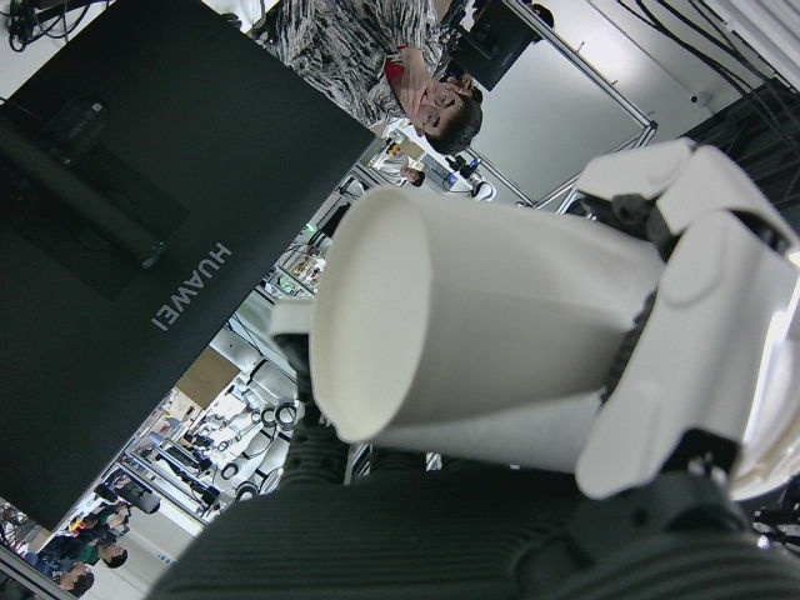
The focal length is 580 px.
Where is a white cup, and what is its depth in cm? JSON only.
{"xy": [470, 321], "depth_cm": 10.4}
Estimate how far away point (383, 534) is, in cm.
10.4
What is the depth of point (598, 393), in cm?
11.2
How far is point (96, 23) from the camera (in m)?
0.63
